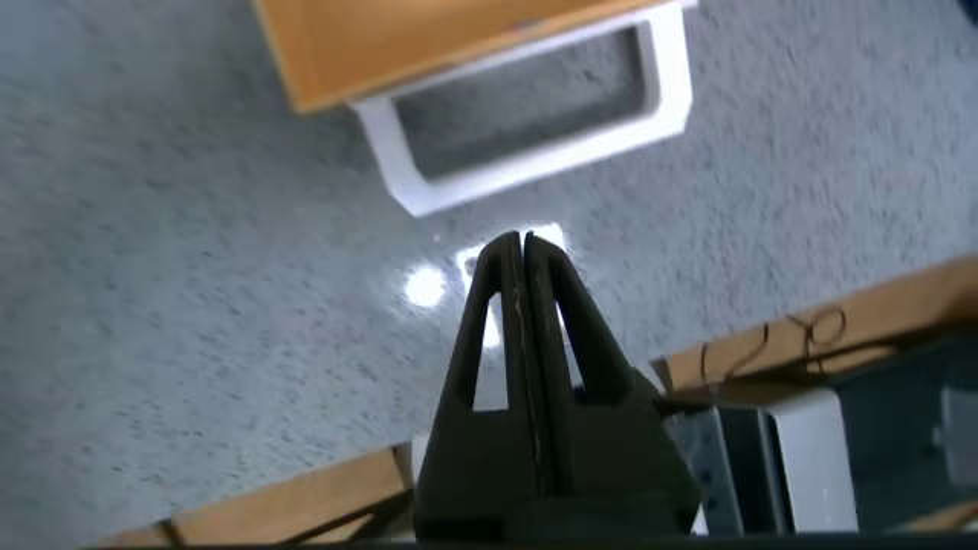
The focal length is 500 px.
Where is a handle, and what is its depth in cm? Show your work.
Position in the image: (425, 196)
Edge pixels: (378, 161), (686, 62)
Size in pixels = √((686 − 378)² + (161 − 62)²) = 324 px
Real size ≈ 14.5 cm
Depth = focal length × real size / size in pixels = 500 × 14.5 / 324 = 22.4 cm
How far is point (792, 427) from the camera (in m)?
0.362
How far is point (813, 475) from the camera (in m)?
0.377
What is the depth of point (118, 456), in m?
0.275
